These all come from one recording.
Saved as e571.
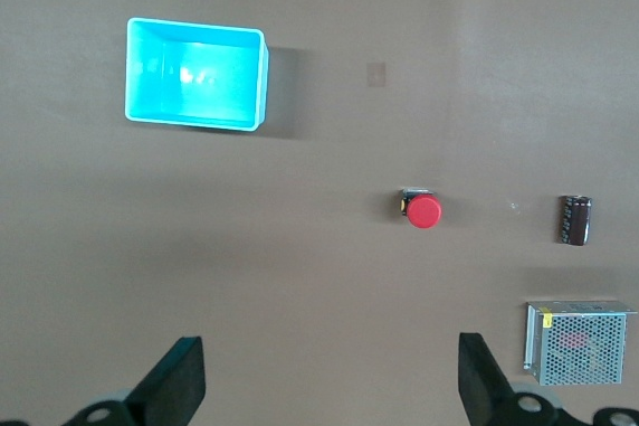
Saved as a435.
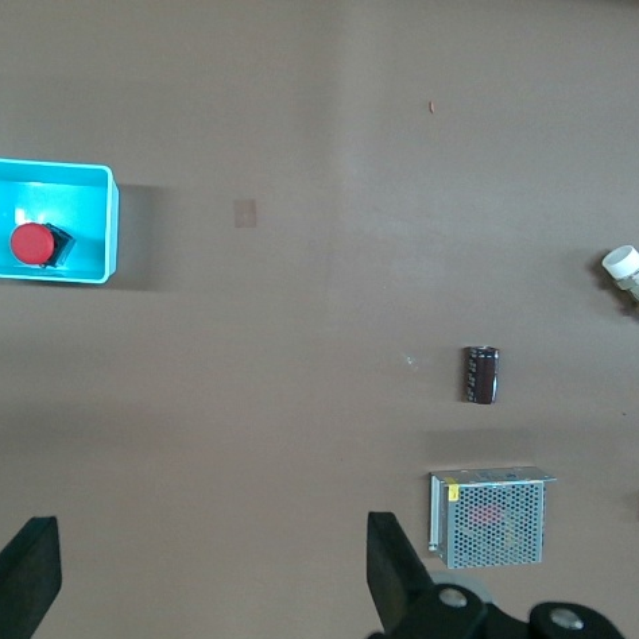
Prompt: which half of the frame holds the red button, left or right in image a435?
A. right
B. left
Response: B

